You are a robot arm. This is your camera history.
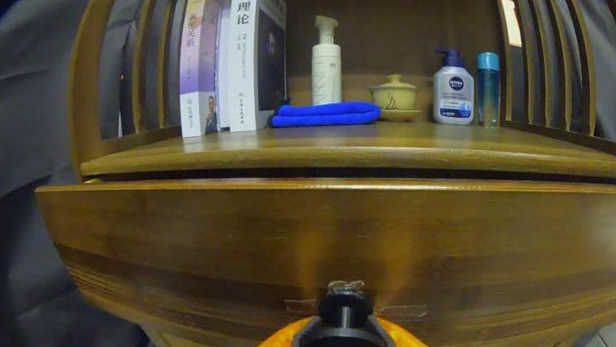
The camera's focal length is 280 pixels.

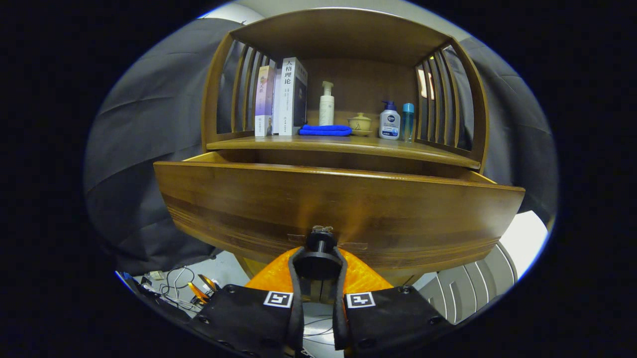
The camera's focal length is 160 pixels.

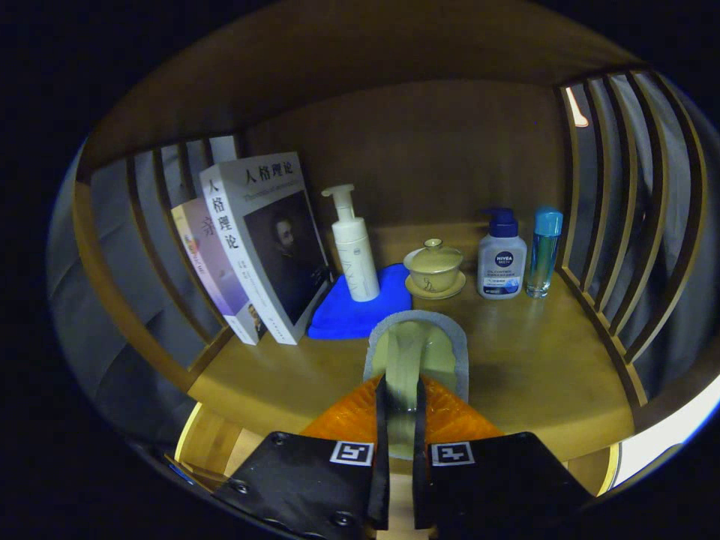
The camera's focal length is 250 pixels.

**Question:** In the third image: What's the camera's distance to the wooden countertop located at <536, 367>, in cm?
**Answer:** Roughly 18.3 cm

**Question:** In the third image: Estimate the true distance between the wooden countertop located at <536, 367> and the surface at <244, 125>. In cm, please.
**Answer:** Roughly 59.0 cm

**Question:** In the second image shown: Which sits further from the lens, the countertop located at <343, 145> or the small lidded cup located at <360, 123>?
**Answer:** The small lidded cup

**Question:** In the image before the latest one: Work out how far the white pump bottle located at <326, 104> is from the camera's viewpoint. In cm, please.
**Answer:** Roughly 41.8 cm

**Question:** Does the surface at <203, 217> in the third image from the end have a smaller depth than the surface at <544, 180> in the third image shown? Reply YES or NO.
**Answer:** YES

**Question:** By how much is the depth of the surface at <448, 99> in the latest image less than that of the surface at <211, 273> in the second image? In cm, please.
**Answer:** 47.8 cm

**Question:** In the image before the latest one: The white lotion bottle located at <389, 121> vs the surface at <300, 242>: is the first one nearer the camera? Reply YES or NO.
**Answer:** NO

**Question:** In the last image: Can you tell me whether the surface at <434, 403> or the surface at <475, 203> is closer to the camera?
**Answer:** The surface at <434, 403>

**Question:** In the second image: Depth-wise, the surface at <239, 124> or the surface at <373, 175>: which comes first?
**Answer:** The surface at <373, 175>

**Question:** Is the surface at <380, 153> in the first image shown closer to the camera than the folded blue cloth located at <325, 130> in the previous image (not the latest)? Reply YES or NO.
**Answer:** YES

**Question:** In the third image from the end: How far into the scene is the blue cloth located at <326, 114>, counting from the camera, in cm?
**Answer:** Roughly 34.9 cm

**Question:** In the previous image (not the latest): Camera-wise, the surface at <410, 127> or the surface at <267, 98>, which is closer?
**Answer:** The surface at <267, 98>

